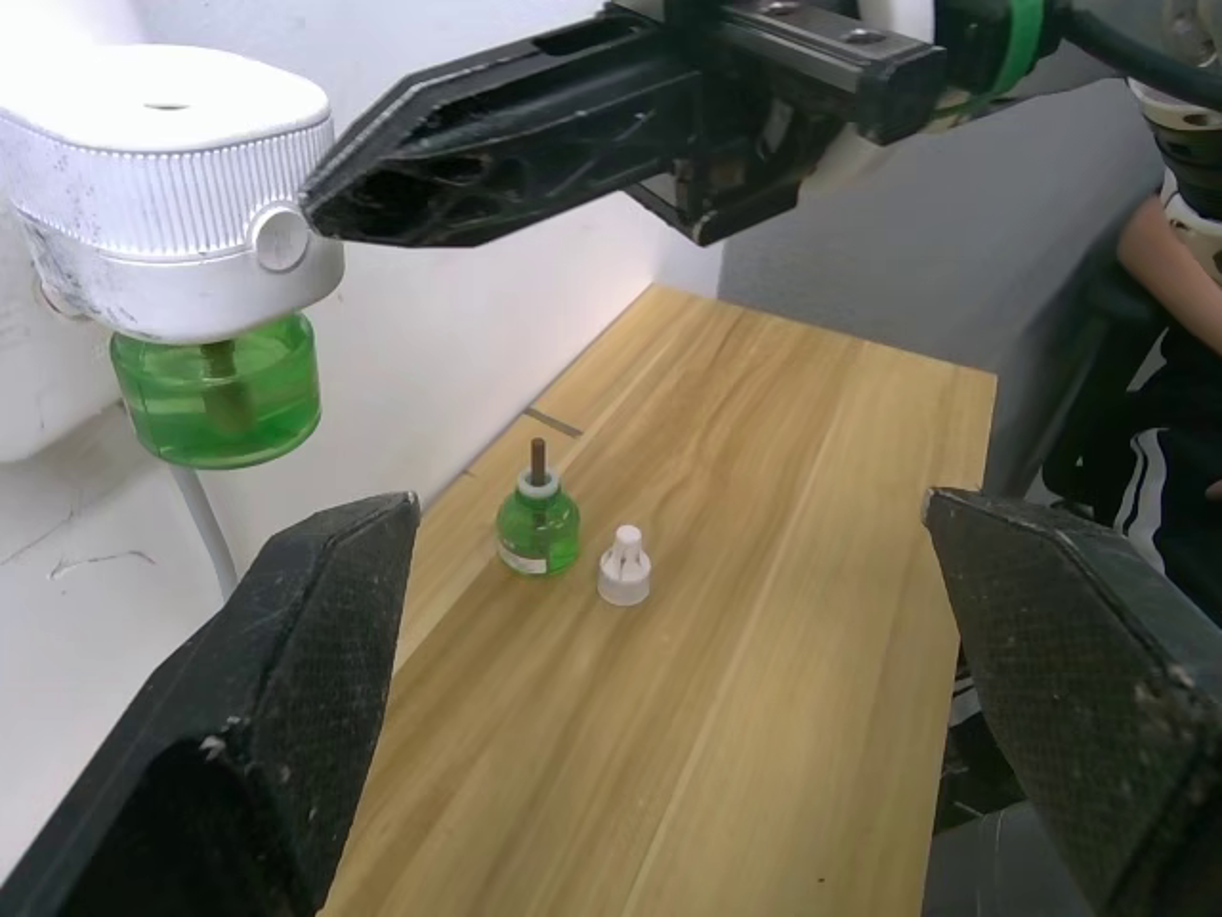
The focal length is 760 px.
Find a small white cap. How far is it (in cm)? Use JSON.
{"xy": [623, 568], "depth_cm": 38.9}
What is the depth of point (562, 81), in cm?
13.1
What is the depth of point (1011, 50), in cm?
16.2
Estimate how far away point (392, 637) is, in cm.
8.9
